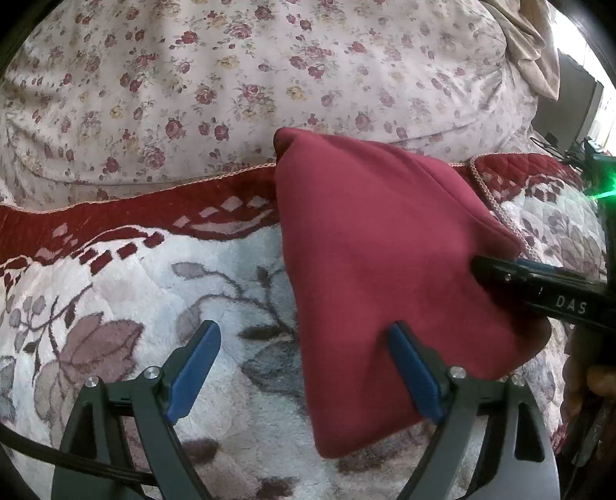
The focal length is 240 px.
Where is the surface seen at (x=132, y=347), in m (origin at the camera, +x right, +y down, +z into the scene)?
(-0.118, 0.061, 0.121)

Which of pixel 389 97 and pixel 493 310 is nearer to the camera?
pixel 493 310

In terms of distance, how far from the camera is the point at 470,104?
0.313 meters

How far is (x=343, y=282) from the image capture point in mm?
112

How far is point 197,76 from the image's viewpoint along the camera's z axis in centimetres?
22.1

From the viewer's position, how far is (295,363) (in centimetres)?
13.2

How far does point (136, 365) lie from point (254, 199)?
0.195 meters

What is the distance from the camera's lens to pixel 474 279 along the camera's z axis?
0.423 feet

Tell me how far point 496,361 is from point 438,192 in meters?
0.137

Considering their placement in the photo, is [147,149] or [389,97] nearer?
[147,149]

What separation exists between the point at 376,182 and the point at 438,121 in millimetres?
299

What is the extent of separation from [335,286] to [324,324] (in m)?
0.019

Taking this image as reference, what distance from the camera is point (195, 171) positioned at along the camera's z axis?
28.3cm

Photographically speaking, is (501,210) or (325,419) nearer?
(325,419)

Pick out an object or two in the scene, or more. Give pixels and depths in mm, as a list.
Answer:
- folded red garment (385, 246): 127 mm
- floral blanket (134, 307): 143 mm

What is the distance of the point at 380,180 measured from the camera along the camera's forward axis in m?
0.167

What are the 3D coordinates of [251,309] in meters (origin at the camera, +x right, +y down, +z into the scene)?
(-0.036, 0.035, 0.157)

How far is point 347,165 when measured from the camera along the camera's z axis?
0.167 m
